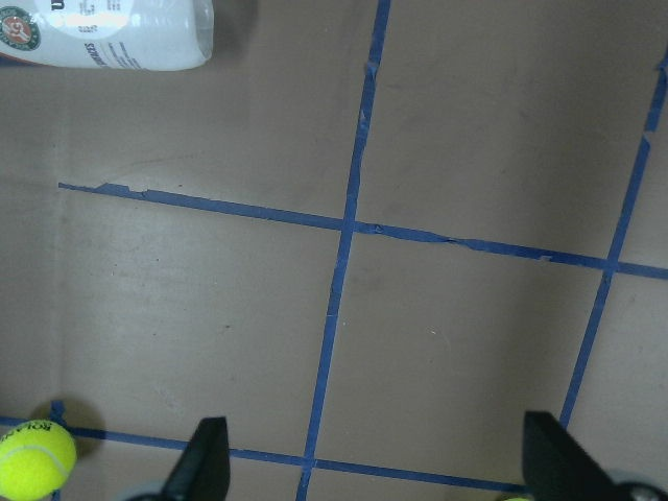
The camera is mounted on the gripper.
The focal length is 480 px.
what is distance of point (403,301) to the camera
43.9 centimeters
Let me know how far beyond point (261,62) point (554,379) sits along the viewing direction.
6.7 centimeters
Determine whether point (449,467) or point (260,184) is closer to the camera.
Point (260,184)
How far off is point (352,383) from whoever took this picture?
45.7 centimeters
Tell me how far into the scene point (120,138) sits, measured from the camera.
40.4 centimeters
